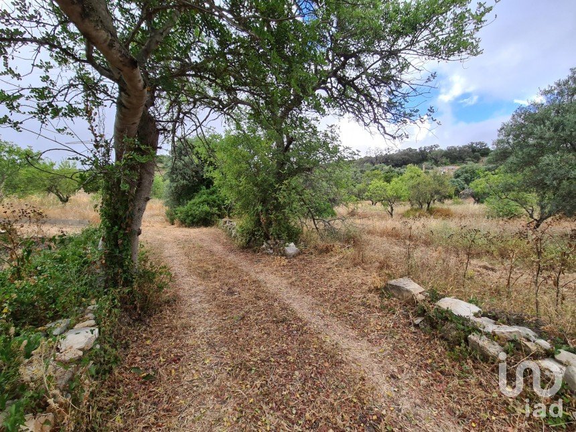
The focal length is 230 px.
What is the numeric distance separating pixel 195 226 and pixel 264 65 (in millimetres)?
12059

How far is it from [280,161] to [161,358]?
5945 millimetres

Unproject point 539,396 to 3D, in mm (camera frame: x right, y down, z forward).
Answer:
(2400, 1726, 2172)

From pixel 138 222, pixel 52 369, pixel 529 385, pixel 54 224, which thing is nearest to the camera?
pixel 52 369

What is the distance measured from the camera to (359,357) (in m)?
2.88

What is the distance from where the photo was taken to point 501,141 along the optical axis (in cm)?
989

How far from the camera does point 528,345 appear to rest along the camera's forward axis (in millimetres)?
2549

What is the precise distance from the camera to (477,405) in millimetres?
2234

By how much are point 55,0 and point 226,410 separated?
3442 millimetres

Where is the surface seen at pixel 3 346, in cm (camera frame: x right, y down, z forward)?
(-205, 94, 164)

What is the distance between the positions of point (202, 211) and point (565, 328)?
44.4 ft

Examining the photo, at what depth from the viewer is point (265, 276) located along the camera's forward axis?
218 inches

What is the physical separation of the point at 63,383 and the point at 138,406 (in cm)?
68

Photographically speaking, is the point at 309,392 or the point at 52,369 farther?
the point at 309,392

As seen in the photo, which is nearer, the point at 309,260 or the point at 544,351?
the point at 544,351

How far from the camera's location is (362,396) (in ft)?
7.70

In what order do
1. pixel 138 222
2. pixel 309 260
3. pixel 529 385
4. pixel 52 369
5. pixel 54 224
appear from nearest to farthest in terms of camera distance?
pixel 52 369, pixel 529 385, pixel 138 222, pixel 309 260, pixel 54 224

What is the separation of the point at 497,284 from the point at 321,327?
11.7 ft

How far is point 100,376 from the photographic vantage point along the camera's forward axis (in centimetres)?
224

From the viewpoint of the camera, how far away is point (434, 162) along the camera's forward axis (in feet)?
147

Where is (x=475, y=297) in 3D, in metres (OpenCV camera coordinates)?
(3.10, 1.34, 3.75)

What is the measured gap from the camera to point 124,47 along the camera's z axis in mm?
2139
